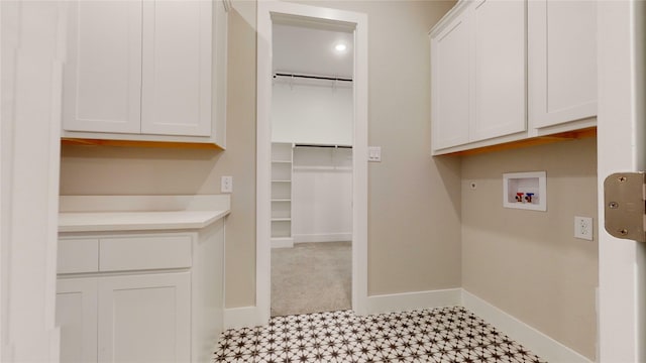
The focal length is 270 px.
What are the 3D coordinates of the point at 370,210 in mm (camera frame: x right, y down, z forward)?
(371, 222, 2098)

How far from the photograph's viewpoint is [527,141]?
150cm

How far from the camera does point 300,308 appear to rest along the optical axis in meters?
2.18

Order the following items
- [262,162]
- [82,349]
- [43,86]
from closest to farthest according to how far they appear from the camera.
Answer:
1. [43,86]
2. [82,349]
3. [262,162]

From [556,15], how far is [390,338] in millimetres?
1955

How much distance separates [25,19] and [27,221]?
166 mm

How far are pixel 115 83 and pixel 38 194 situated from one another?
1.63 m

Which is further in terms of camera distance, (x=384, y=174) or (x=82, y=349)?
(x=384, y=174)

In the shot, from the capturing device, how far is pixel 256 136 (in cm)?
194

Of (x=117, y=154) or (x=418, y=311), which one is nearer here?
(x=117, y=154)

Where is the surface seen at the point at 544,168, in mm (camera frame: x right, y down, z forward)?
(1271, -72, 1557)

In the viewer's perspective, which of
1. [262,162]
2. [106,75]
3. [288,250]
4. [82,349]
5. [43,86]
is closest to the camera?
[43,86]

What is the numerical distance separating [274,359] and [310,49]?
3404mm

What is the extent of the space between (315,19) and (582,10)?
153 cm

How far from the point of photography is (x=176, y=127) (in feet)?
5.12

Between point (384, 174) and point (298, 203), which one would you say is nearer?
point (384, 174)

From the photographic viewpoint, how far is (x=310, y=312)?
2.11 metres

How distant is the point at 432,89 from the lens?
7.13 ft

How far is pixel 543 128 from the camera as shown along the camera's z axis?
1.32 metres

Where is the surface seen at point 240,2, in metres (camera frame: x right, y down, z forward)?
(-0.59, -1.28, 1.94)

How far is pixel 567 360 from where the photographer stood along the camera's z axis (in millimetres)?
1433

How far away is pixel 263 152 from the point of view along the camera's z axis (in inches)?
76.2

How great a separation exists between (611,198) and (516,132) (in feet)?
4.36
